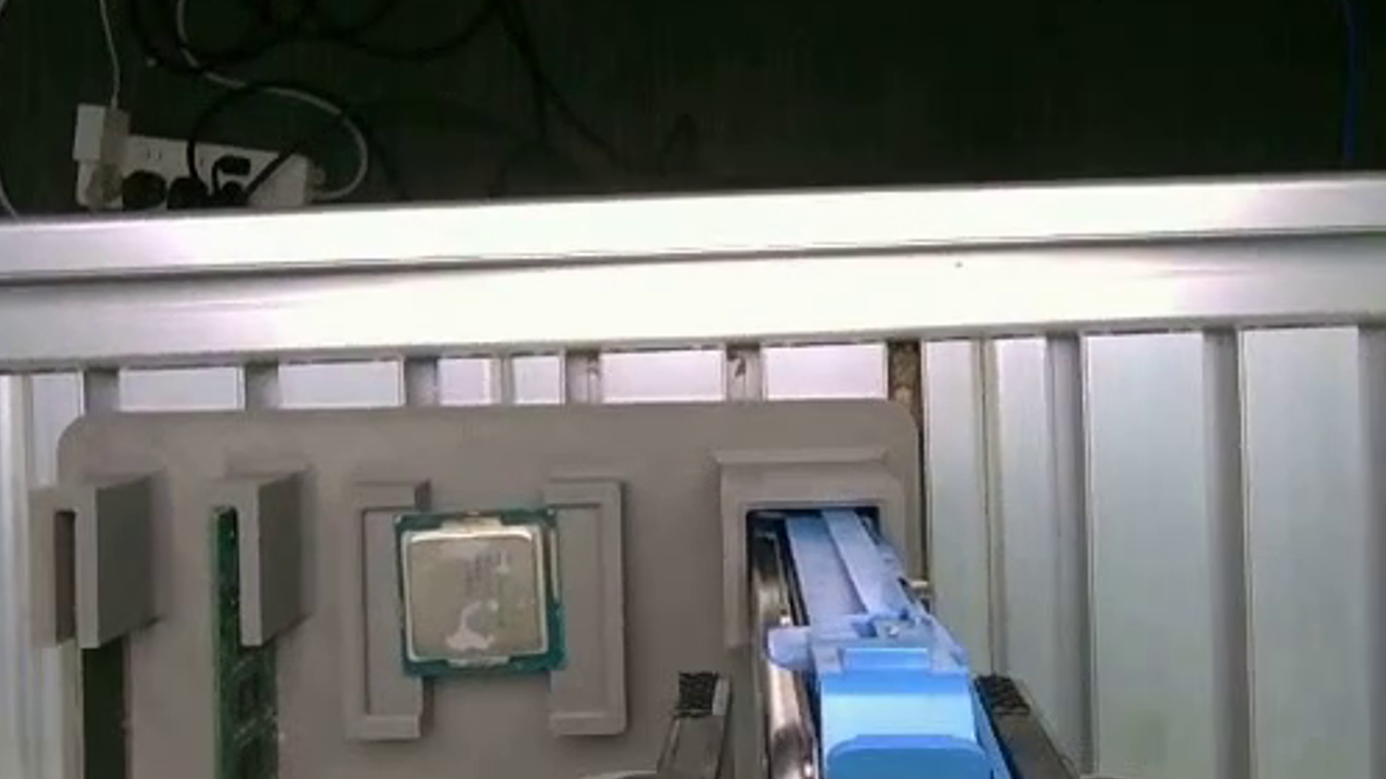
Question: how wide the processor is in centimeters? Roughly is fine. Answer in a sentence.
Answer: The width of the processor is 4 centimeters.

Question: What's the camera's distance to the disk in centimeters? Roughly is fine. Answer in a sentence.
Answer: The disk has a depth from the camera of 11 centimeters.

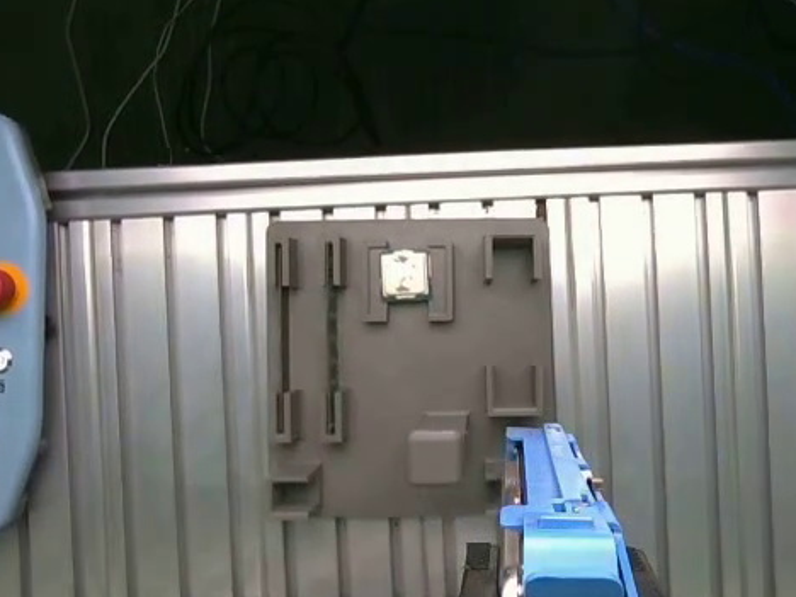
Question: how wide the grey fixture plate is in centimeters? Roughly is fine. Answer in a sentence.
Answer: The width of the grey fixture plate is 21 centimeters.

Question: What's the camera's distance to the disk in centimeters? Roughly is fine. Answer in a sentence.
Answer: The disk has a depth from the camera of 11 centimeters.

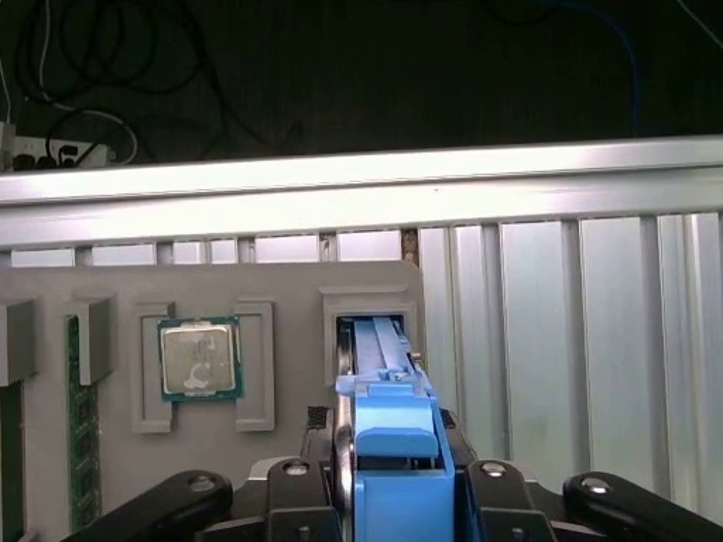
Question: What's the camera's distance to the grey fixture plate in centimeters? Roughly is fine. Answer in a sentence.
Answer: The grey fixture plate has a depth from the camera of 27 centimeters.

